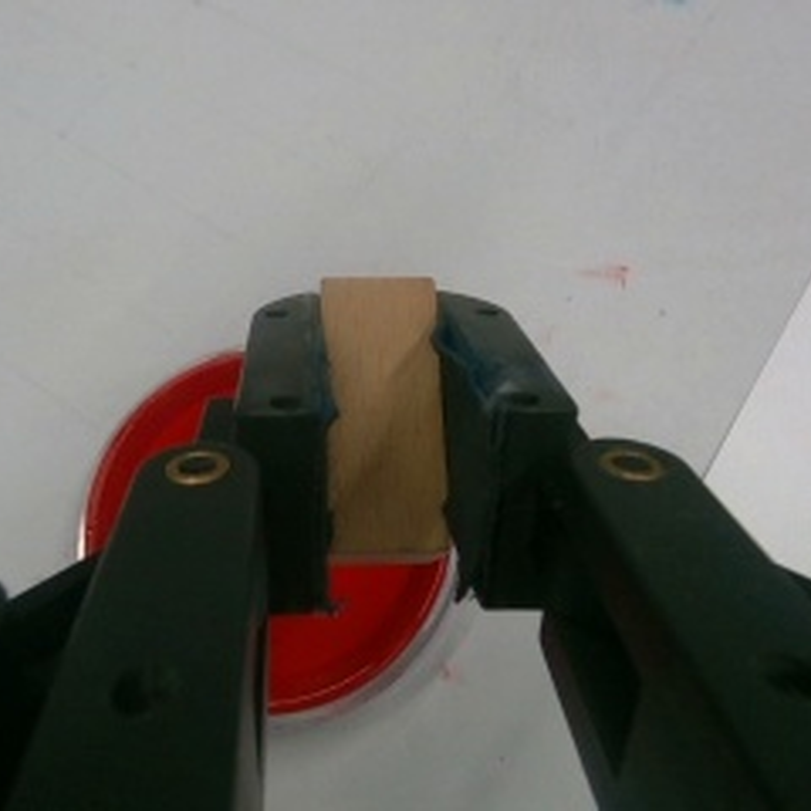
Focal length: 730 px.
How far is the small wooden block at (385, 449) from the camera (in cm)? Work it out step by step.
Physical span ~ 4.0 cm
Edge pixels: (376, 279), (392, 562)
Span in the image = sqrt((392 - 376)**2 + (562 - 279)**2) = 283 px
Distance = focal length * physical span / span in the image = 730 * 4.0 / 283 = 10.3 cm
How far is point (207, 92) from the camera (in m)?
0.206
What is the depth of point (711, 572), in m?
0.063
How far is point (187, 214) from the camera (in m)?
0.192
